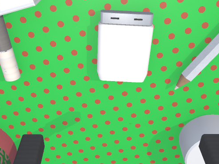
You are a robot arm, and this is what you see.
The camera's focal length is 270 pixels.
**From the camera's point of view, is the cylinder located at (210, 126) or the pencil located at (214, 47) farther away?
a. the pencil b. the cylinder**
b. the cylinder

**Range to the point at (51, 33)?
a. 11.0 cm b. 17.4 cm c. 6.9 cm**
b. 17.4 cm

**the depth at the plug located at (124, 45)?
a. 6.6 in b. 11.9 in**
a. 6.6 in

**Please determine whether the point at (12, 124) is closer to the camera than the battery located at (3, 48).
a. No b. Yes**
a. No

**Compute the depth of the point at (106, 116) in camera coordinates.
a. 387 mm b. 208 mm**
b. 208 mm

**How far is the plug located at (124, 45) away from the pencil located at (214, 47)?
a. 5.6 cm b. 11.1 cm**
a. 5.6 cm

